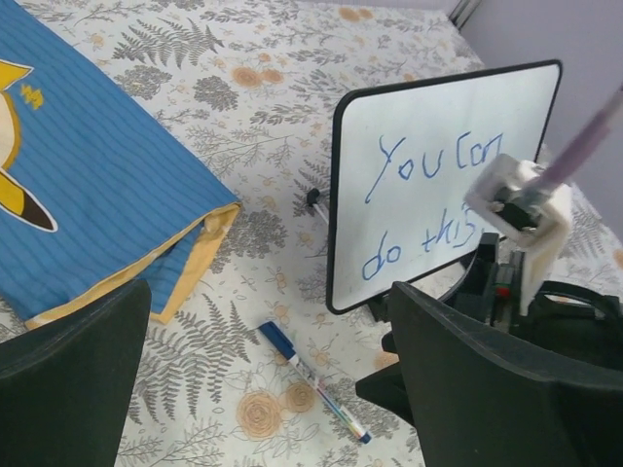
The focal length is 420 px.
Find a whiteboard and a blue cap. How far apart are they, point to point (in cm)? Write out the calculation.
Whiteboard: at (420, 131), depth ≈ 35.7 cm
Blue cap: at (268, 328), depth ≈ 39.3 cm
Difference across the image ≈ 21.9 cm
Depth difference = 39.3 - 35.7 = 3.6 cm
Straight-line distance = √(difference across the image² + depth difference²) = √(21.9² + 3.6²) = 22.2 cm
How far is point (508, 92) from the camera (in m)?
0.398
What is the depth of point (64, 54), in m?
0.473
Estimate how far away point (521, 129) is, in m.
0.436
